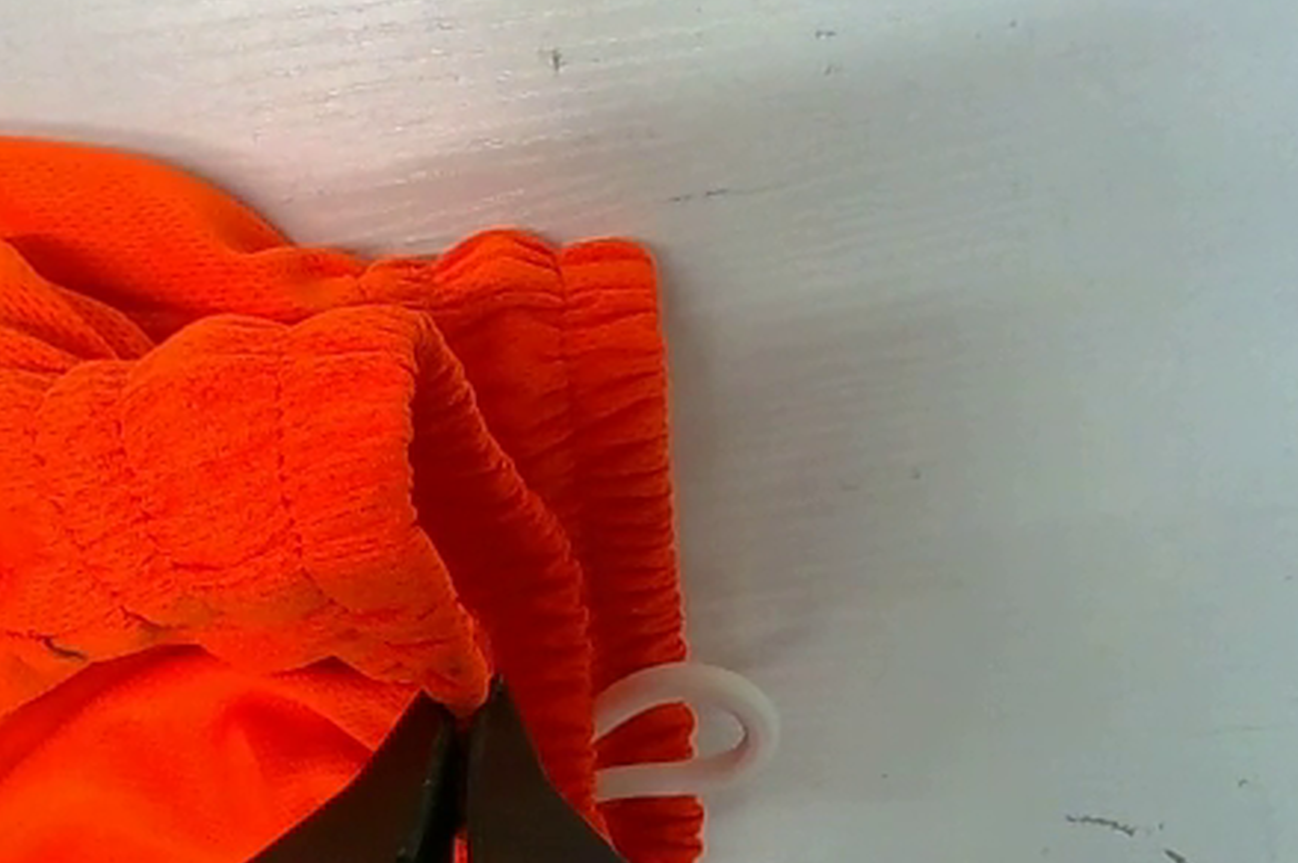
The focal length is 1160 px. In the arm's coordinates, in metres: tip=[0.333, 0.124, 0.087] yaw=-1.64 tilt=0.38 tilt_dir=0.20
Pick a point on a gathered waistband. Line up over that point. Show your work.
Gathered waistband: pixel (575, 444)
Spot straight below the gripper: (490, 612)
Offset right in the picture ≈ 0.010 m
Offset up in the picture ≈ 0.016 m
Picture right, in the arm's axes = (cos(yaw), sin(yaw)) = (cos(-1.64), sin(-1.64)) = (-0.069, -0.998)
Picture up, in the arm's axes = (-sin(yaw), cos(yaw)) = (0.998, -0.069)
Move = offset right × picture right + offset up × picture up = 0.010 × (-0.069, -0.998) + 0.016 × (0.998, -0.069) = (0.015, -0.011) m
New position = tip + move = (0.333, 0.124) + (0.015, -0.011) = (0.348, 0.113) m
Length of the move = √(0.015² + (-0.011)²) = 0.019 m
Lined up to begin with (within 0.02 m)? 0.019 < 0.02, so yes
